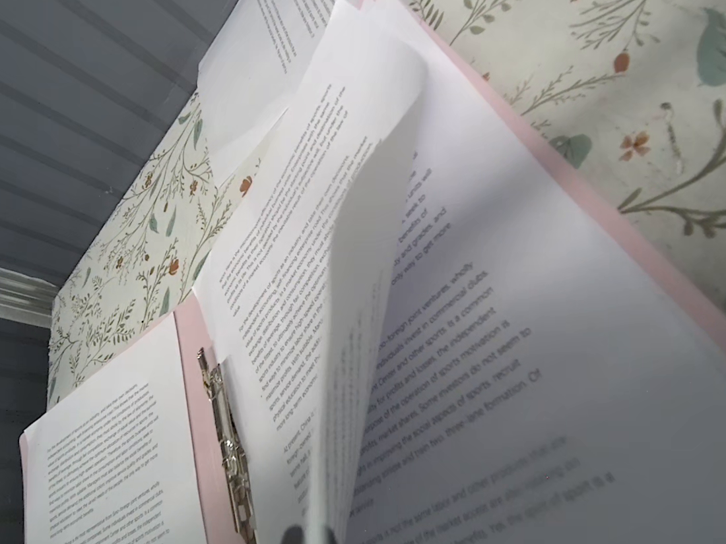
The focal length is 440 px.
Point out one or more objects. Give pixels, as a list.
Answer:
- top sheet (317,258)

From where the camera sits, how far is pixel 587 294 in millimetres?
174

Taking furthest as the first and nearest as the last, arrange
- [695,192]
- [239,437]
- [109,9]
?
[109,9]
[239,437]
[695,192]

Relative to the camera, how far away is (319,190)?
0.28 metres

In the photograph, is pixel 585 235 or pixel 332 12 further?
pixel 332 12

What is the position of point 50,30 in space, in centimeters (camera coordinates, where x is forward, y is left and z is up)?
(42.1, 31.2, 22.5)

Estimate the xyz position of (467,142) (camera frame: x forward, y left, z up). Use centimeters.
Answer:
(22.4, -4.8, 5.7)

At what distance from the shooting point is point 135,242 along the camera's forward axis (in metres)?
0.46

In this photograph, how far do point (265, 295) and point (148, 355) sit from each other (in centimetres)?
13.8

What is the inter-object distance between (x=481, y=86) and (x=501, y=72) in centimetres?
1.7

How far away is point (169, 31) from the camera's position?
46.8 cm

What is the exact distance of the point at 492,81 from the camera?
0.781 ft

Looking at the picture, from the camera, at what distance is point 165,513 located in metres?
0.28

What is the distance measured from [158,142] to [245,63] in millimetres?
199

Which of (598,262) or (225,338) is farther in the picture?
(225,338)

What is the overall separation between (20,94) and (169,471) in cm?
41.6

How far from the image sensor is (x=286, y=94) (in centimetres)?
35.6

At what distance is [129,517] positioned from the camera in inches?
11.55
